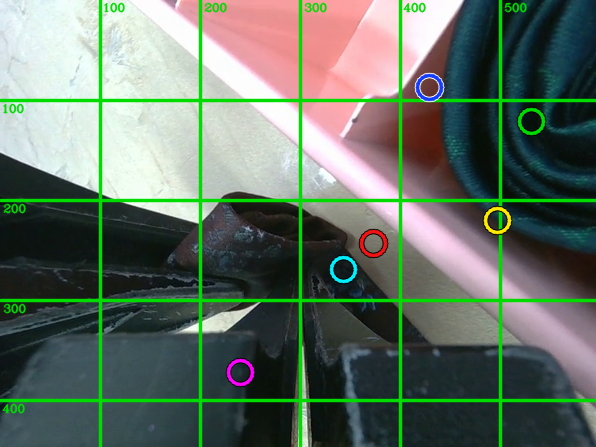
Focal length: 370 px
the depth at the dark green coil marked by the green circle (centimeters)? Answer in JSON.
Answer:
{"estimate_cm": 6.2}
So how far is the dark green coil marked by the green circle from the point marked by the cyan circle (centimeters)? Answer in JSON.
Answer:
{"estimate_cm": 9.5}
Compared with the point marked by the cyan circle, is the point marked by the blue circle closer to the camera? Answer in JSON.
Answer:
{"estimate": true}
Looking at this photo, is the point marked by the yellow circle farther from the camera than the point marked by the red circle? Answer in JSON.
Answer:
{"estimate": false}
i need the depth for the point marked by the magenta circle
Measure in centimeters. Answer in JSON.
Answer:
{"estimate_cm": 3.3}
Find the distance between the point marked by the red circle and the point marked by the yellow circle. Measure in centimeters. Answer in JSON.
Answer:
{"estimate_cm": 9.2}
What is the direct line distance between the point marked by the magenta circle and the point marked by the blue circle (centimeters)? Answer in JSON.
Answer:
{"estimate_cm": 7.1}
